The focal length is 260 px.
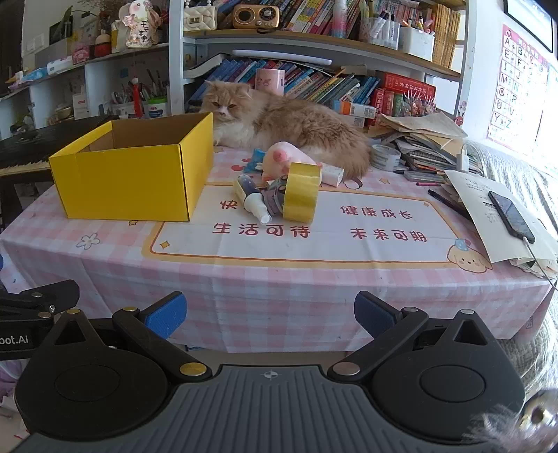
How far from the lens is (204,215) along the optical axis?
0.38m

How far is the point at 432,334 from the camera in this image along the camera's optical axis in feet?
0.24

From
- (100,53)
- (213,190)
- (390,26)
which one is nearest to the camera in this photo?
(213,190)

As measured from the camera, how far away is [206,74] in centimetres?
73.3

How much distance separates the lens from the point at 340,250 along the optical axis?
339 mm

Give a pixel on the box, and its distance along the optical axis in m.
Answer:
[132,181], 0.321 m

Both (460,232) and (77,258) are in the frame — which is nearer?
(77,258)

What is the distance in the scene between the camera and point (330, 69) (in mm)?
720

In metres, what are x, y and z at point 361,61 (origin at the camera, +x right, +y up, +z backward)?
(0.334, 0.623, -0.763)

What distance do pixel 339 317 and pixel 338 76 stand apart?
30.24 inches

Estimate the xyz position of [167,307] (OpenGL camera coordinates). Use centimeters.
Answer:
(-4.4, -3.2, -10.3)

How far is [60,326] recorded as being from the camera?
63mm

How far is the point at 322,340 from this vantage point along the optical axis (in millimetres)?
361

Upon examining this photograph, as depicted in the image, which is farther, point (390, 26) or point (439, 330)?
point (390, 26)

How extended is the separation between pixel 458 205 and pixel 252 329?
488 millimetres

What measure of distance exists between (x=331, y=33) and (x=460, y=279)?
754 mm

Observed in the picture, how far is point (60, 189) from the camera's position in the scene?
31.9 centimetres

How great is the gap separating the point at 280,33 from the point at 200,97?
0.34 meters
